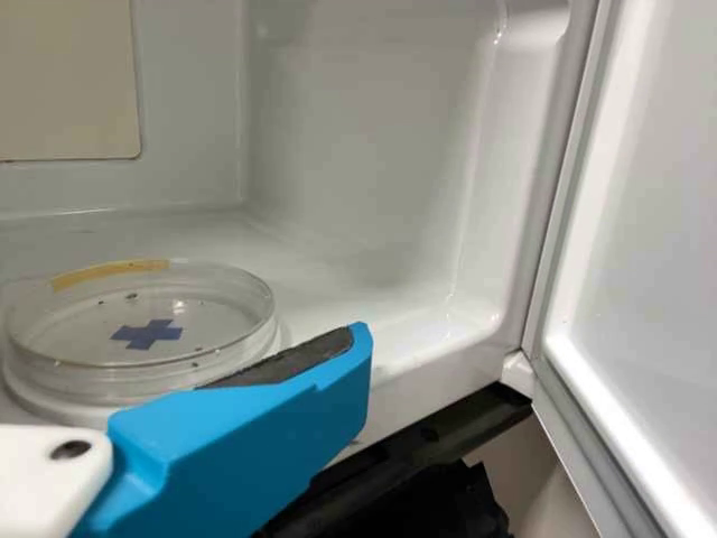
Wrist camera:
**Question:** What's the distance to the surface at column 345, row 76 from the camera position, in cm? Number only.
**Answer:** 35.8

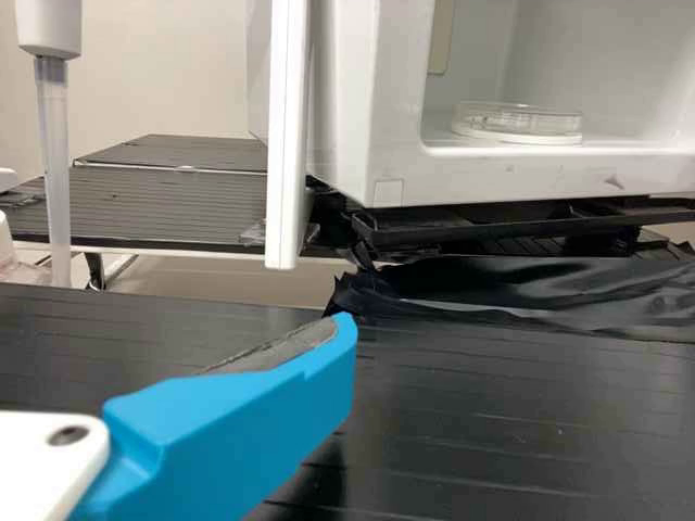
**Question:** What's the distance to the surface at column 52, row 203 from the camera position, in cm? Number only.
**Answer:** 28.9

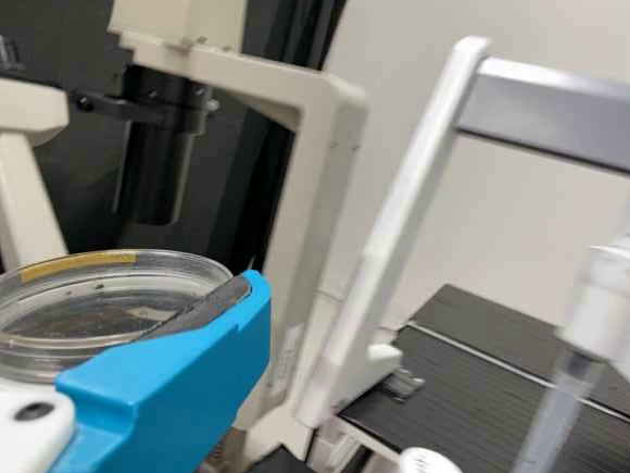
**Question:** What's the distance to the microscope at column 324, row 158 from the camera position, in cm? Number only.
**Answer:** 28.2

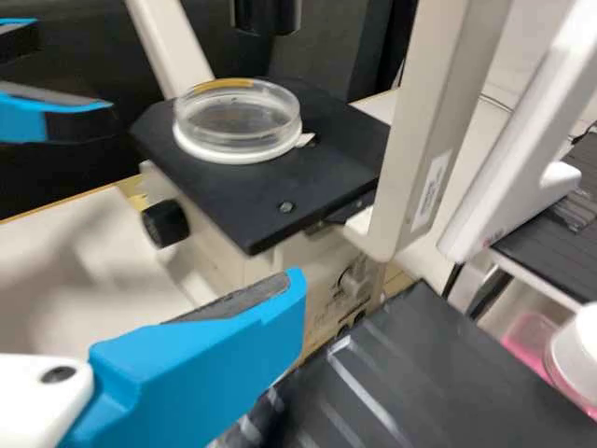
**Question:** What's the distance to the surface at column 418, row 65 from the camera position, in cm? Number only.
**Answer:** 19.3

